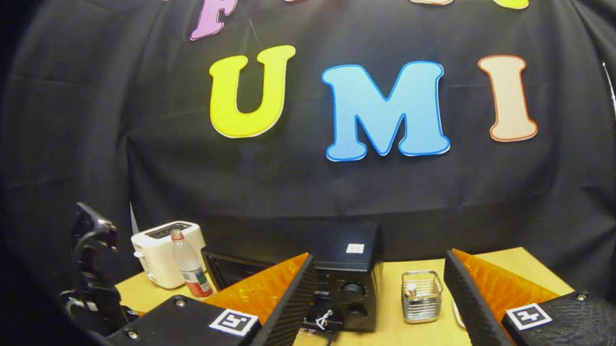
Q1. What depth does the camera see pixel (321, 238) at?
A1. approximately 50.9 centimetres

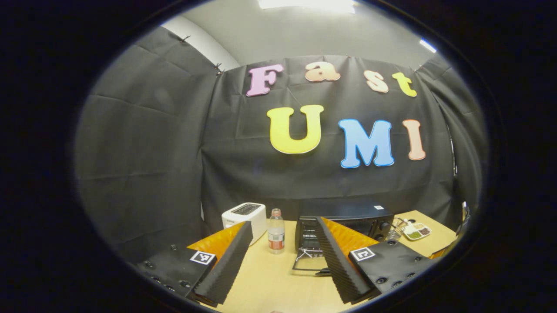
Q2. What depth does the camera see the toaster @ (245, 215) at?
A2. approximately 49.5 centimetres

